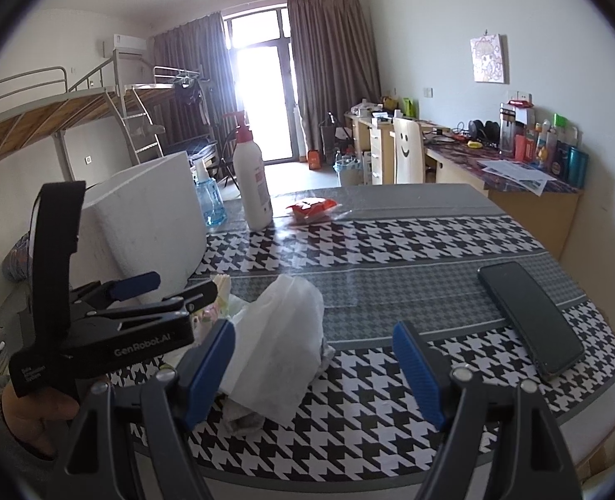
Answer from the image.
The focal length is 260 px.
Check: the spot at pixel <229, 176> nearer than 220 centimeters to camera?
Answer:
No.
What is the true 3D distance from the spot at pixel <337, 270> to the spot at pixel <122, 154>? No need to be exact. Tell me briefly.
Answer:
~350 centimeters
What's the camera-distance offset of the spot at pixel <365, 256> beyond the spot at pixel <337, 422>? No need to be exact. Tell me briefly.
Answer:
17 centimeters more distance.
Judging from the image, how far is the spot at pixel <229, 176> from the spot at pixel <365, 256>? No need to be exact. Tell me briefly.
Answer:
Roughly 340 centimeters in a straight line.
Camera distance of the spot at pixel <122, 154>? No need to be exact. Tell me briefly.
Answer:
Close to 248 centimeters.
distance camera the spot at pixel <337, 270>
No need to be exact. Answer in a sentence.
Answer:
The depth is 31 centimeters.
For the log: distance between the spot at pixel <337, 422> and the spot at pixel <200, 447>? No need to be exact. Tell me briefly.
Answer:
Somewhere around 11 centimeters.
